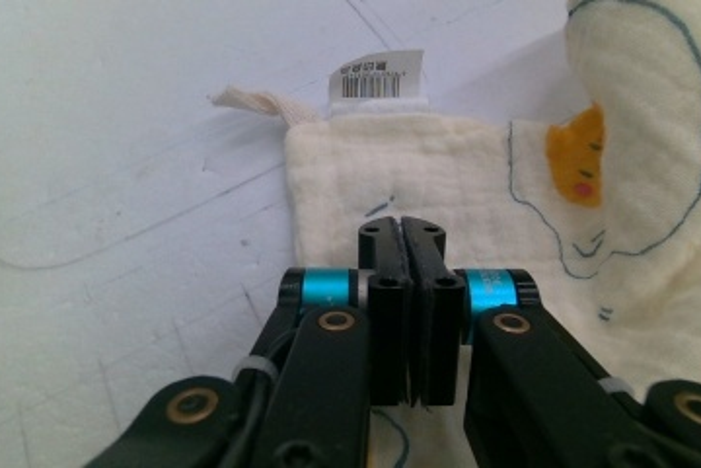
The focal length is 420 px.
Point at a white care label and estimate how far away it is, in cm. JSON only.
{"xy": [382, 75], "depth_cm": 13.7}
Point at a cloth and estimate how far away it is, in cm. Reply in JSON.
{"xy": [610, 201], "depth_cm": 10.3}
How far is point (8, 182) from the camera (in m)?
0.131
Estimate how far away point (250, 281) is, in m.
0.114
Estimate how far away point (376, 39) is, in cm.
15.7
